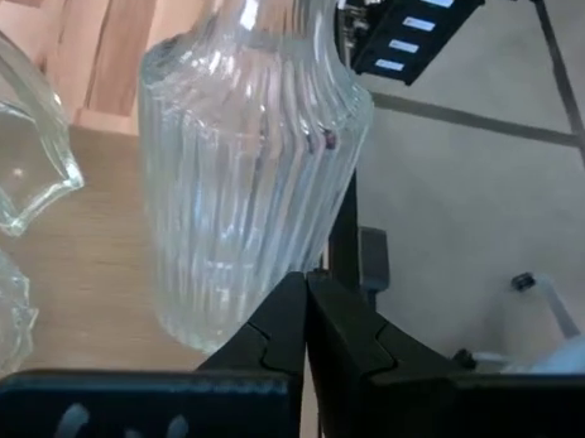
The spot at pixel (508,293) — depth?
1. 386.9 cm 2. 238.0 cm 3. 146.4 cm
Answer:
3
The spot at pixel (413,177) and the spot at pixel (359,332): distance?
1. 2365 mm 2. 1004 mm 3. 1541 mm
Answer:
3
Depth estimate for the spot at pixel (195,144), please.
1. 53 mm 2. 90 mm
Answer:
2
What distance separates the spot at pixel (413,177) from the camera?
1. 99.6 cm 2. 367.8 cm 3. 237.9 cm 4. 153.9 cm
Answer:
4
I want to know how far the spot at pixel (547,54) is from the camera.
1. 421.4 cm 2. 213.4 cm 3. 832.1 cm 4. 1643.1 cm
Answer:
2
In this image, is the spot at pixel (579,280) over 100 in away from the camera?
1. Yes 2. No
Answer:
2
